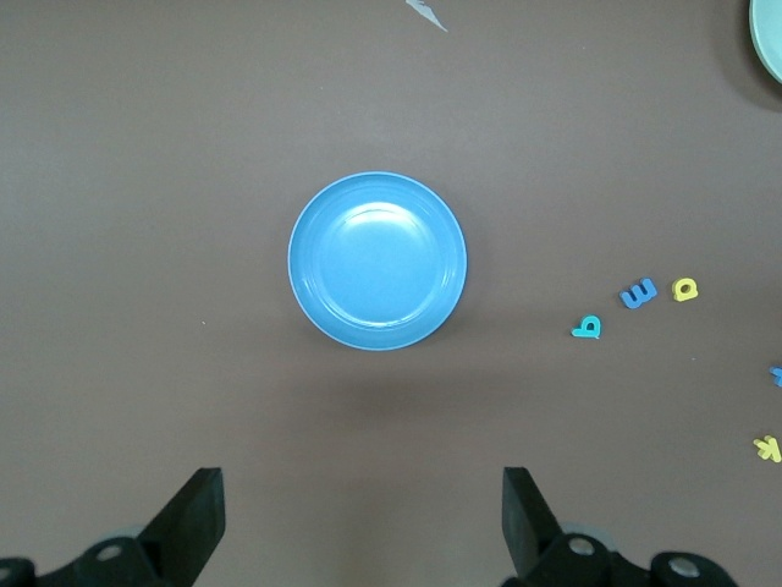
sensor-to-blue plate at (375, 251) distance - 54 centimetres
the blue plate at (375, 251) above/below tool axis (wrist cam) - 8 centimetres up
